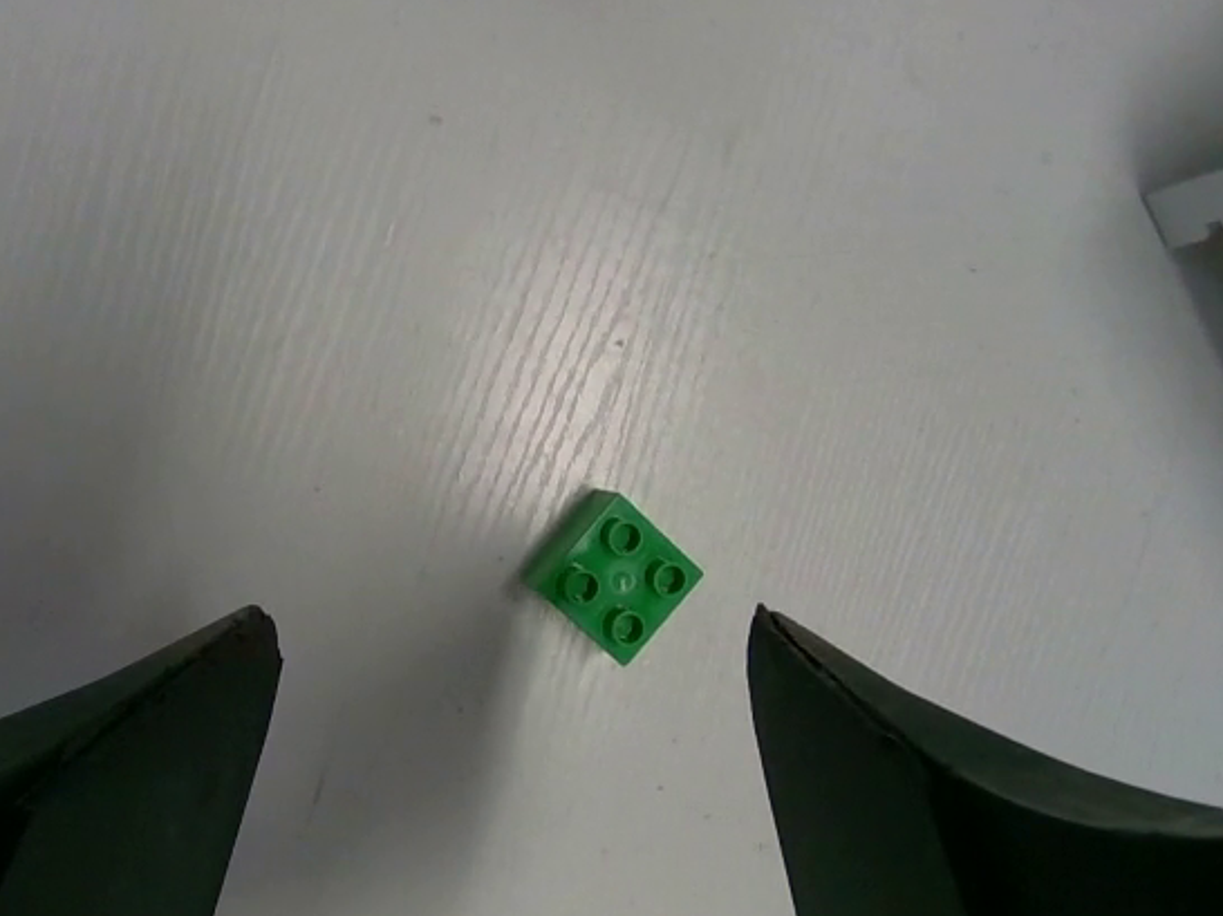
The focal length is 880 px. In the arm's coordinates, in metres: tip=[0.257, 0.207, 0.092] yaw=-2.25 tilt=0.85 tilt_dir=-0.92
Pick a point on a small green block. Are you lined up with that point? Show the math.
Small green block: pixel (608, 569)
Spot straight below the gripper: (441, 574)
Offset right in the image ≈ 0.039 m
Offset up in the image ≈ 0.003 m
Image right, in the arm's axes = (cos(yaw), sin(yaw)) = (cos(-2.25), sin(-2.25)) = (-0.628, -0.778)
Image up, in the arm's axes = (-sin(yaw), cos(yaw)) = (0.778, -0.628)
Move = offset right × image right + offset up × image up = 0.039 × (-0.628, -0.778) + 0.003 × (0.778, -0.628) = (-0.022, -0.032) m
Target = tip + move = (0.257, 0.207) + (-0.022, -0.032) = (0.235, 0.175) m
Length of the move = √((-0.022)² + (-0.032)²) = 0.039 m
Lined up (within 0.02 m)? 0.039 ≥ 0.02, so no
